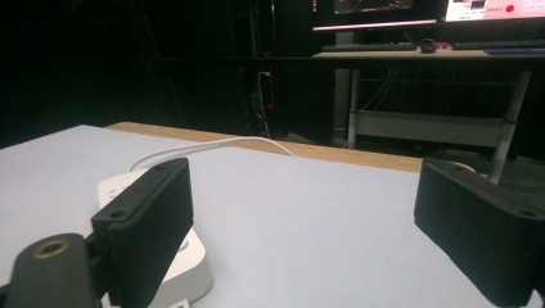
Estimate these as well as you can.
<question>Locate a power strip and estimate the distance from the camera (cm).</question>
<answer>(193,266), 20.4 centimetres</answer>
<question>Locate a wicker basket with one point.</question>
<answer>I can't find the wicker basket in this picture.</answer>
